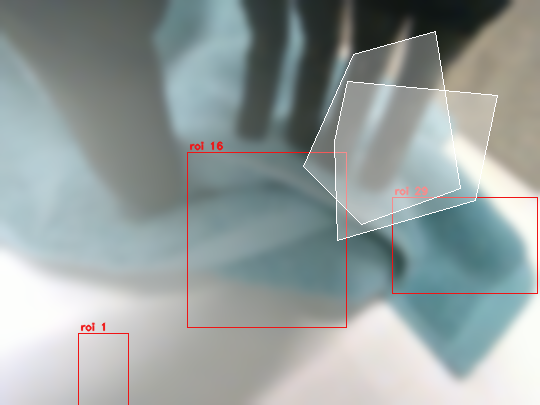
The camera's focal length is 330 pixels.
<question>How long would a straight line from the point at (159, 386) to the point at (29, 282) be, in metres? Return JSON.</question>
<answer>{"result_m": 0.104}</answer>
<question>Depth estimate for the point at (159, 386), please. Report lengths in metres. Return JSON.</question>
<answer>{"result_m": 0.191}</answer>
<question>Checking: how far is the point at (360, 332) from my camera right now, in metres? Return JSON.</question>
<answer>{"result_m": 0.247}</answer>
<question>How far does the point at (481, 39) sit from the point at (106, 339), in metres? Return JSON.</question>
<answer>{"result_m": 0.664}</answer>
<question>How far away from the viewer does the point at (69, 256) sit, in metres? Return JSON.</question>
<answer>{"result_m": 0.195}</answer>
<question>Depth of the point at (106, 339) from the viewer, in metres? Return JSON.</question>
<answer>{"result_m": 0.199}</answer>
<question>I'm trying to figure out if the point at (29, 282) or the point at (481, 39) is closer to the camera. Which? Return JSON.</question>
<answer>{"result": "point at (29, 282)"}</answer>
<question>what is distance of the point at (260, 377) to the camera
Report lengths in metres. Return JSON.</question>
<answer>{"result_m": 0.207}</answer>
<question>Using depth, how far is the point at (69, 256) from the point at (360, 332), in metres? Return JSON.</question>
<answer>{"result_m": 0.204}</answer>
